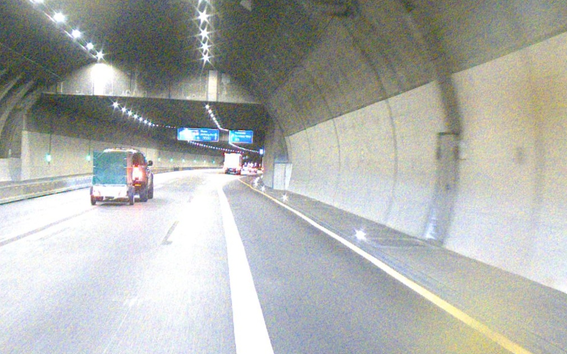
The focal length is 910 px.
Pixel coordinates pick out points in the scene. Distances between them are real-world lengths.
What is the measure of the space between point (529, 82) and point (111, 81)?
4505cm

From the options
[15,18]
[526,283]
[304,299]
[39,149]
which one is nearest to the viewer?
[304,299]

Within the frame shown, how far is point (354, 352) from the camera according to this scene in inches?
302

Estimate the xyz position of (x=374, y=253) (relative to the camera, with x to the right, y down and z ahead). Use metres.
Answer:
(1.58, 1.27, 15.81)

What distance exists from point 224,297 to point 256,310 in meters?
0.96

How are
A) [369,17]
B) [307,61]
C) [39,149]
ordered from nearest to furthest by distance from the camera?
[369,17] < [307,61] < [39,149]

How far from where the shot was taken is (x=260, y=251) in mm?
16639

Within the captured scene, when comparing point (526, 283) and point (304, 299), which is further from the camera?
point (526, 283)

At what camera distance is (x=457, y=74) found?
52.1 ft

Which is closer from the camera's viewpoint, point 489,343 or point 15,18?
point 489,343

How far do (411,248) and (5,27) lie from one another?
2546cm

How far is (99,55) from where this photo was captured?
5332cm

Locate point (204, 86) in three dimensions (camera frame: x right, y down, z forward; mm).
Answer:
(-4889, -5322, 55622)

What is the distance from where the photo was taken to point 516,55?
12.8m

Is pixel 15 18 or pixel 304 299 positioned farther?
pixel 15 18

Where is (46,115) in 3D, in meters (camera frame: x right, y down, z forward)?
(-16.34, -4.01, 61.76)

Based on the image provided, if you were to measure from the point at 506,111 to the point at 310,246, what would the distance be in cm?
539

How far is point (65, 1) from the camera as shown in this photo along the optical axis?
3702 cm

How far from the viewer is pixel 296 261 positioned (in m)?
15.1

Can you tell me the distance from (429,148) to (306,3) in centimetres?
658

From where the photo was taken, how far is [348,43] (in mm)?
23012

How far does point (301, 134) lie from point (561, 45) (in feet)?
111

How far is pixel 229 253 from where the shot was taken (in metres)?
15.9
